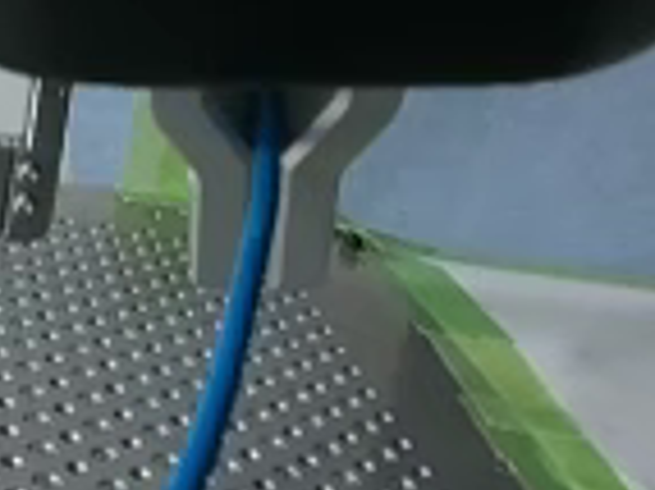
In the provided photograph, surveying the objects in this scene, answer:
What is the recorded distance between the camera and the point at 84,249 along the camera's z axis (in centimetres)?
61.2

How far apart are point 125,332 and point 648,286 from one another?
1.143ft

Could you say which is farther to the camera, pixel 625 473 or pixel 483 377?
pixel 483 377

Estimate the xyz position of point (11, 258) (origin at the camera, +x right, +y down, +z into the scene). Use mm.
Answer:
(-133, 6, 578)

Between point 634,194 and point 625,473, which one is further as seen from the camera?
point 634,194

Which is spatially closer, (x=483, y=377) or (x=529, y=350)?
(x=483, y=377)

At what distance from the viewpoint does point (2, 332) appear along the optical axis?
0.504 metres

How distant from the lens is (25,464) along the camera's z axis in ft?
1.356

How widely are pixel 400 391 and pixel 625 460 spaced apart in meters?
0.084

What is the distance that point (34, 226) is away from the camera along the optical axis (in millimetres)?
294

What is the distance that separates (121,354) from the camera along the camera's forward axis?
51.2 cm

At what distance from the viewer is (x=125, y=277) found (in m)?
0.591

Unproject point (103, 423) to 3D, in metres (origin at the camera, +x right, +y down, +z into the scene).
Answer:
(-0.074, 0.059, 0.455)

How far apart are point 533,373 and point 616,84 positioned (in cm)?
49.2

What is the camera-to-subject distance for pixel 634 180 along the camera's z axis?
97.3 cm

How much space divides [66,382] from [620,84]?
0.661m

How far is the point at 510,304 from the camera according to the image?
2.224ft

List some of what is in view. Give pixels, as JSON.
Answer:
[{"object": "cable", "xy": [194, 460]}]
